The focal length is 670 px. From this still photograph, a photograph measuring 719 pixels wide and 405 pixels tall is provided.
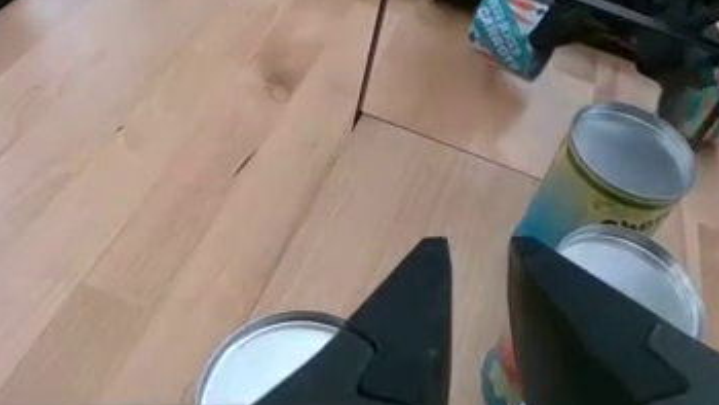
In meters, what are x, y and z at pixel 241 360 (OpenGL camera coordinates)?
(-0.038, -0.052, -0.227)

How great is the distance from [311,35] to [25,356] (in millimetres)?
327

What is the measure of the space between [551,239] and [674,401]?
32.1 cm

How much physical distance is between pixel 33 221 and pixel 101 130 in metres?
0.08

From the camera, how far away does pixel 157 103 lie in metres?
0.48

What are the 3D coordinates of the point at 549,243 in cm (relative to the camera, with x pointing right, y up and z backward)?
(10.8, -2.3, -36.8)

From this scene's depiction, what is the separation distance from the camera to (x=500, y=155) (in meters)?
0.51

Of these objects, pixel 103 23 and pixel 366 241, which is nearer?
pixel 366 241

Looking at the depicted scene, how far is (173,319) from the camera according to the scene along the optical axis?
381mm

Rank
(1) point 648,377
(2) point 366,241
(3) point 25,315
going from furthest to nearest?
(2) point 366,241 → (3) point 25,315 → (1) point 648,377

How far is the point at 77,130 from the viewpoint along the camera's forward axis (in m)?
0.46

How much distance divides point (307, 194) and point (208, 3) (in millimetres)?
220

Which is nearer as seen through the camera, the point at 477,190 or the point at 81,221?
the point at 81,221

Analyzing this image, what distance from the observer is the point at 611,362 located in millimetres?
64

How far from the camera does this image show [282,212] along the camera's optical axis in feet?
1.45

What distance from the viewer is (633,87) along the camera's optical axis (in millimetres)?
600

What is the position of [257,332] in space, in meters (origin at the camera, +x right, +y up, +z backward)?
(-0.034, -0.044, -0.235)

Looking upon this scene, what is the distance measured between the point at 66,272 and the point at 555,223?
0.897 feet

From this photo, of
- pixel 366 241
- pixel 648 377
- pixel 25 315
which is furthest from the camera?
pixel 366 241

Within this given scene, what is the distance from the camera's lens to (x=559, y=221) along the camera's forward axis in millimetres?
352

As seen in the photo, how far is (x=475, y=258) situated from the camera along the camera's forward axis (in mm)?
440

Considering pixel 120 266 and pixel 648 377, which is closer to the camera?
pixel 648 377

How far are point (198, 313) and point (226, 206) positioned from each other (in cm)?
7.8
